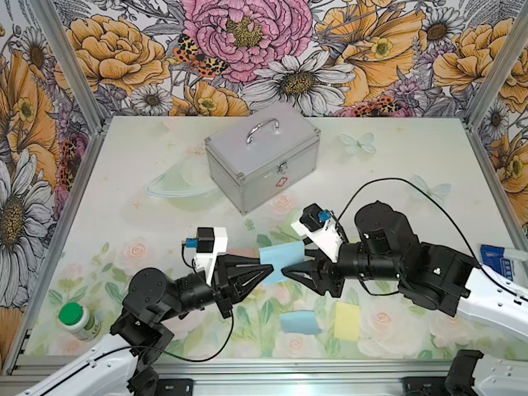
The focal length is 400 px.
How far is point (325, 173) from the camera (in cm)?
111.3
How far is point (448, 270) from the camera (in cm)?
52.9
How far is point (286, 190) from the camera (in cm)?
107.4
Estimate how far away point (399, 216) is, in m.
0.54
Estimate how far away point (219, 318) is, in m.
0.86
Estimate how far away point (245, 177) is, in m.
0.91
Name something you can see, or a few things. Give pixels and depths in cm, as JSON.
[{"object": "yellow memo pad", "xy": [347, 324], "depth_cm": 85.1}, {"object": "clear glass bowl", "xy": [191, 186], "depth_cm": 108.0}]
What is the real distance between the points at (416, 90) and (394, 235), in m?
0.79
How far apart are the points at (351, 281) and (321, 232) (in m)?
0.39
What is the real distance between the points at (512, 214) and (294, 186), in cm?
60.1
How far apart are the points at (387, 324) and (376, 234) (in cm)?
41.6
